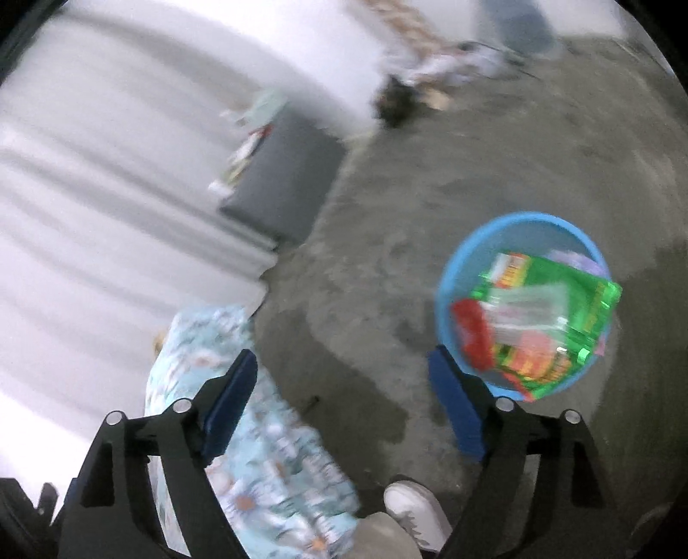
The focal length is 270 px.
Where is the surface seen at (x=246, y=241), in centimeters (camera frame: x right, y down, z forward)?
(-47.7, -21.9, 126.4)

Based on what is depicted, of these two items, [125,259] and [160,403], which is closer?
[160,403]

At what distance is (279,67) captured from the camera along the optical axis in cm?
86.8

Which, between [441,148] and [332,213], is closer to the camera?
[441,148]

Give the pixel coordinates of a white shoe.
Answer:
(415, 512)

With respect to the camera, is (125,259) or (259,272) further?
(259,272)

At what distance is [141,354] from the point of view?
40.65 inches

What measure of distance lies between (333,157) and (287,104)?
0.358 meters

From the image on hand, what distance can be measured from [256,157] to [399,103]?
64.8 centimetres

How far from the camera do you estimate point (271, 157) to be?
1.016 m

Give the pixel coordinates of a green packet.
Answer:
(572, 293)

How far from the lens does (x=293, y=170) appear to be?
109.2 cm

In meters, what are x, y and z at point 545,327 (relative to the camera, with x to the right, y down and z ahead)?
(0.236, 0.049, 0.240)

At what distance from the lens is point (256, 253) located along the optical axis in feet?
4.257

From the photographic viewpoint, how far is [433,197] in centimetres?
73.7

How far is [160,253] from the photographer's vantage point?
39.04 inches

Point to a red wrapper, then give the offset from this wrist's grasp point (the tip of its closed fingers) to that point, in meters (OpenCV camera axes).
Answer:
(471, 331), offset (0.170, 0.026, 0.189)

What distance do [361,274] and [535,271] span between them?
1.983ft

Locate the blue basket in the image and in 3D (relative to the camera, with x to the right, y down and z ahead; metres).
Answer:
(452, 275), at (0.163, -0.013, 0.370)

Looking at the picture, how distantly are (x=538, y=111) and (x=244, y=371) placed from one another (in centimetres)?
95.2

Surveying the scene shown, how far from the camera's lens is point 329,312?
0.894 meters
